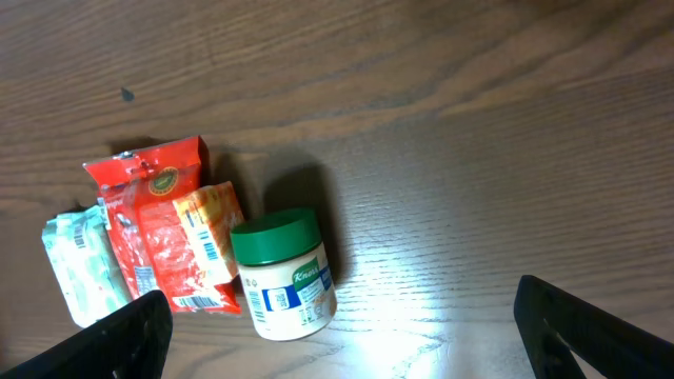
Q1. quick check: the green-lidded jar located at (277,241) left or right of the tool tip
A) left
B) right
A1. A

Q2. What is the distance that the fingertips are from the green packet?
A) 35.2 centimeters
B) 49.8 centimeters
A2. A

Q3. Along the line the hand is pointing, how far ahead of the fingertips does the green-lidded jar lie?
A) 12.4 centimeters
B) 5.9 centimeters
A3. A

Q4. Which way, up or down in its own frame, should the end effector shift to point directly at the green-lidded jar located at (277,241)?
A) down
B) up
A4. A

